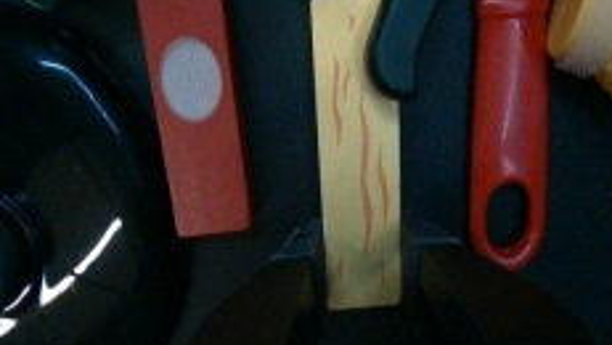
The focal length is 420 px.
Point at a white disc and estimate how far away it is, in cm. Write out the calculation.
Location: (186, 75)
Edge pixels: (160, 79), (221, 79)
Apparent span = 221 − 160 = 61 px
Actual span ≈ 1.8 cm
Distance = focal length × actual span ÷ apparent span = 420 × 1.8 ÷ 61 = 12.4 cm
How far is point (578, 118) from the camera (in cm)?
13.5
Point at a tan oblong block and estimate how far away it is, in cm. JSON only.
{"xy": [358, 147], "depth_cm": 12.4}
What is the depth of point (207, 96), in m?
0.122
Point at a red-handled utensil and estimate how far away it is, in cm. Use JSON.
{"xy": [496, 102], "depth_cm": 12.3}
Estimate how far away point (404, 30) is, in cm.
10.9
